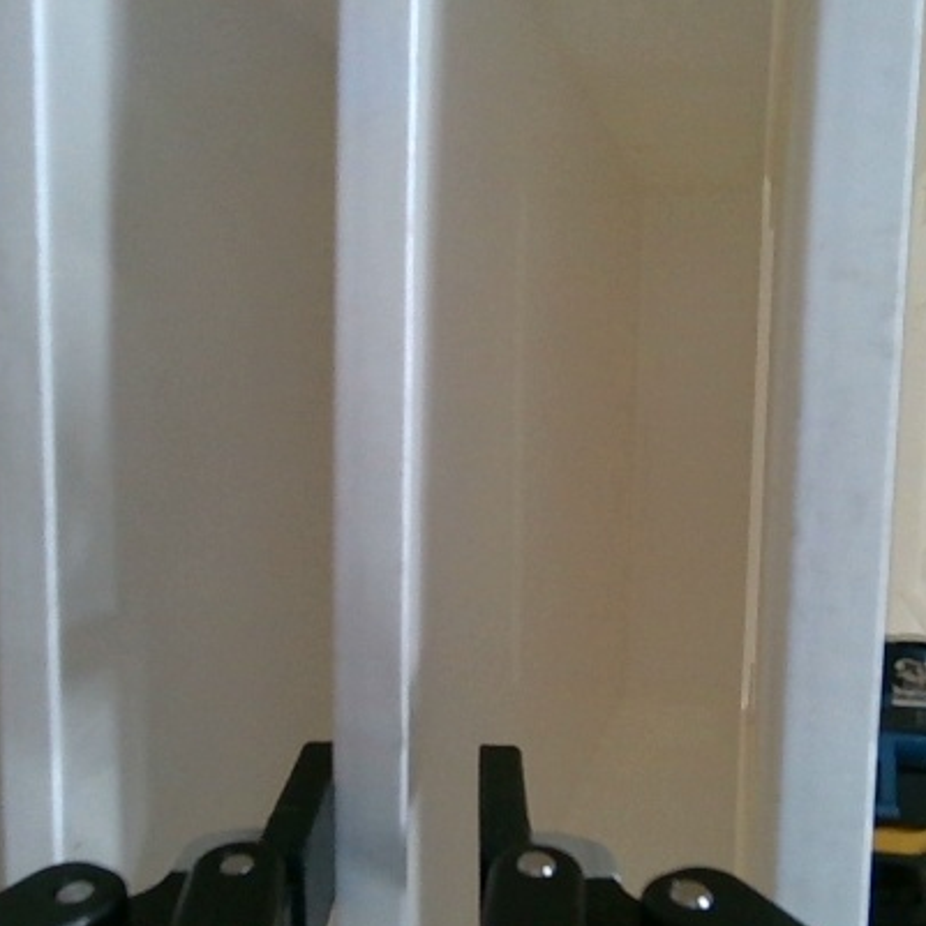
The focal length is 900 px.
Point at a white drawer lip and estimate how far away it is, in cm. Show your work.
Position in the image: (379, 386)
Opposite edges: (335, 477), (420, 478)
Apparent size = sqrt((420 - 335)**2 + (478 - 477)**2) = 85 px
True size ~ 1.3 cm
Depth = focal length * true size / apparent size = 900 * 1.3 / 85 = 13.8 cm
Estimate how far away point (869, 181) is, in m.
0.115
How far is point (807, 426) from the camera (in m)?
0.118
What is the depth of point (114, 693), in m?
0.177
